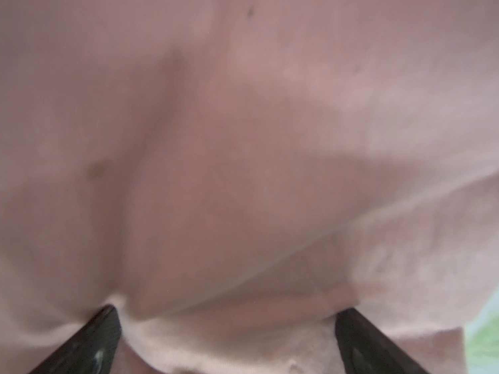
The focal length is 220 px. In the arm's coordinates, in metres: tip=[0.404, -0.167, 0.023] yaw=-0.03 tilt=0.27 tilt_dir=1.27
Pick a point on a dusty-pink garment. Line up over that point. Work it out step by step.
Dusty-pink garment: pixel (102, 177)
Where the gripper would land: (225, 301)
Gap right in the picture ~ -0.050 m
Gap up in the picture ~ 0.057 m
Picture right, in the arm's axes = (cos(yaw), sin(yaw)) = (cos(-0.03), sin(-0.03)) = (1.000, -0.030)
Picture up, in the arm's axes = (-sin(yaw), cos(yaw)) = (0.030, 1.000)
Move = gap right * picture right + gap up * picture up = -0.050 * (1.000, -0.030) + 0.057 * (0.030, 1.000) = (-0.048, 0.059) m
Target = tip + move = (0.404, -0.167) + (-0.048, 0.059) = (0.356, -0.108) m
Distance to move = sqrt((-0.048)**2 + 0.059**2) = 0.076 m
Lined up to begin with (within 0.02 m)? 0.076 >= 0.02, so no
